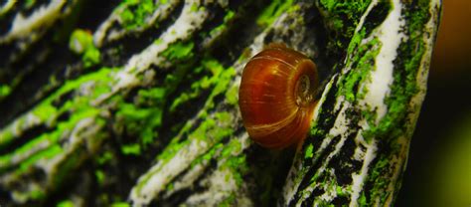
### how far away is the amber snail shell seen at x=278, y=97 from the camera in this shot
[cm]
The depth is 8.0 centimeters.

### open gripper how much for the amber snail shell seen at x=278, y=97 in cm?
About 0.9 centimeters across.

